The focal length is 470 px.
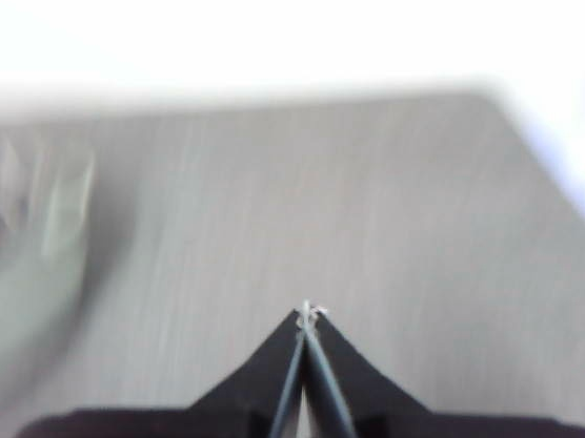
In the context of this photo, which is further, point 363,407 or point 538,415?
point 538,415

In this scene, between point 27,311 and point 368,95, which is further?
point 368,95

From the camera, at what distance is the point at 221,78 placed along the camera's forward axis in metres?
0.843

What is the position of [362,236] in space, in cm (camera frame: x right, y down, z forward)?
(8.7, 2.2, 58.8)

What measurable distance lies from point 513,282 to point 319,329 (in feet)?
1.587

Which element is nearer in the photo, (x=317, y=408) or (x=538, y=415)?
(x=317, y=408)

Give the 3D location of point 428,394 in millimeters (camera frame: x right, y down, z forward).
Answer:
(127, 164, 435)

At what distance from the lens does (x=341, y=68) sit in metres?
0.836

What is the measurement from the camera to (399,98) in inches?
32.38

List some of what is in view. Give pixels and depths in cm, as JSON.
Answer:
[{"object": "pot", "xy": [23, 262], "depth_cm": 41.9}]

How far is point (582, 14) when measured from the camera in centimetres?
67.3

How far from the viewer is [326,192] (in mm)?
651

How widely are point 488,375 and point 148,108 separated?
0.640 m

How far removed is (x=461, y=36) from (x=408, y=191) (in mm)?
329

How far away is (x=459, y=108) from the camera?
0.801 m

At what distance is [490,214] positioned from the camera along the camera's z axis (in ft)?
2.011

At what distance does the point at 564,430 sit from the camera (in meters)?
0.056

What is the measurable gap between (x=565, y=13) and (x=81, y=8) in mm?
753
